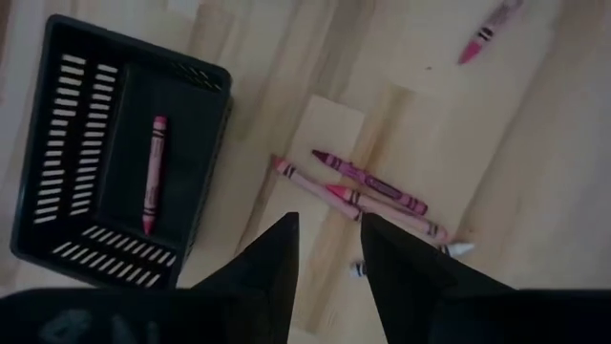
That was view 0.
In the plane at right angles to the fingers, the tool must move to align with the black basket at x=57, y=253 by 7.1 inches left and 2.6 inches down.
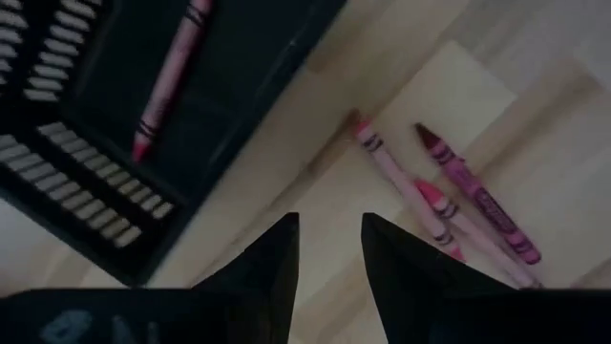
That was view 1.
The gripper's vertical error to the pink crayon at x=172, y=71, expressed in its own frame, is 2.0 inches up.
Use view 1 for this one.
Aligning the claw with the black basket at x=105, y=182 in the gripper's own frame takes 4.3 inches left and 0.0 inches up.
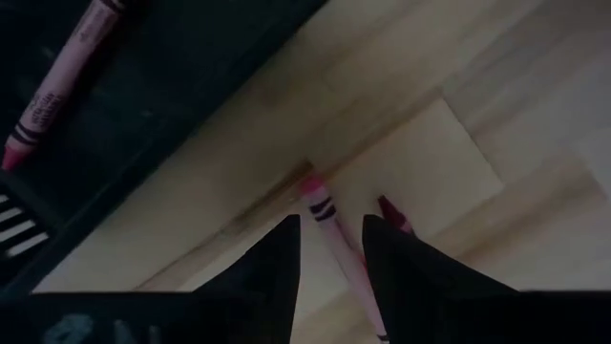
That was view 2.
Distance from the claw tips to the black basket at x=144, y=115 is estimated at 3.3 inches.
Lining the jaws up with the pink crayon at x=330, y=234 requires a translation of 0.1 inches left and 0.3 inches down.
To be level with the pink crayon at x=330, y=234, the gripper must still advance 0.4 inches.
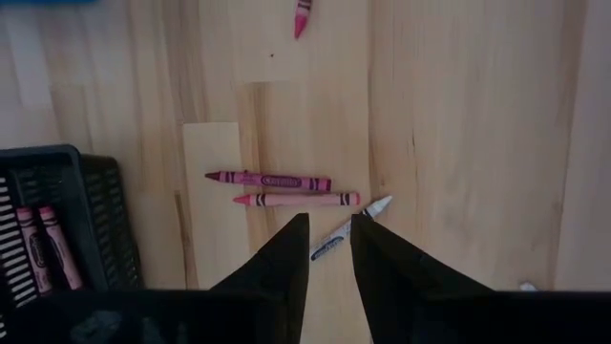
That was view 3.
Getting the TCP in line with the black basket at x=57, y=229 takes 8.1 inches left and 2.6 inches down.
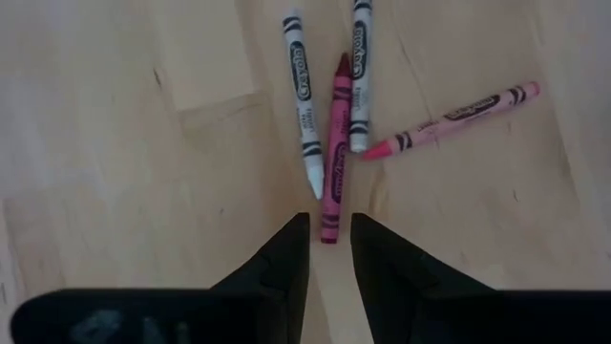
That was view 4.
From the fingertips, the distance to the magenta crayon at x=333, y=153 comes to 1.9 inches.
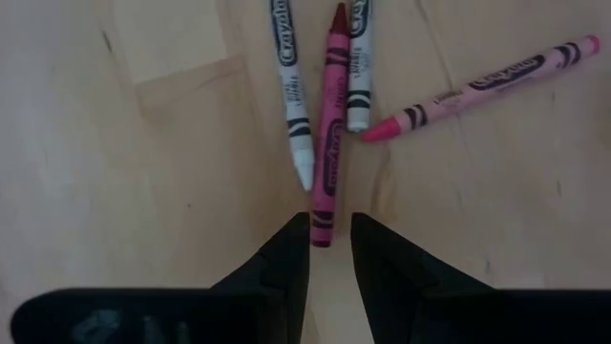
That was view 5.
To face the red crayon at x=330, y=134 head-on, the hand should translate 0.1 inches left and 1.2 inches up.
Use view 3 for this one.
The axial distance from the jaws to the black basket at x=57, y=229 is 4.4 inches.
